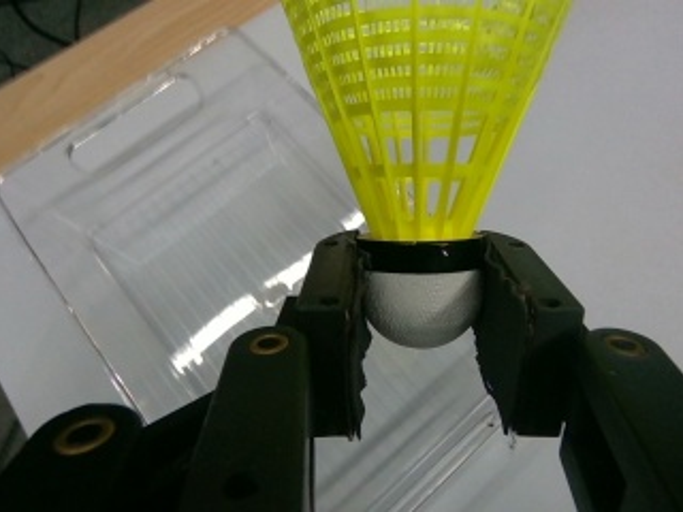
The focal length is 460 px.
What depth does the camera see the spot at pixel (677, 350) at?
It's 262 mm away.
How far apart, point to point, are the spot at pixel (609, 154) and the tray at (167, 214)?
They're about 305 mm apart.
What is the depth value of the tray at (167, 214)?
321 mm or so.
Compared to the spot at pixel (380, 297), how much farther from the lens is the spot at pixel (287, 39)?
By about 267 mm.
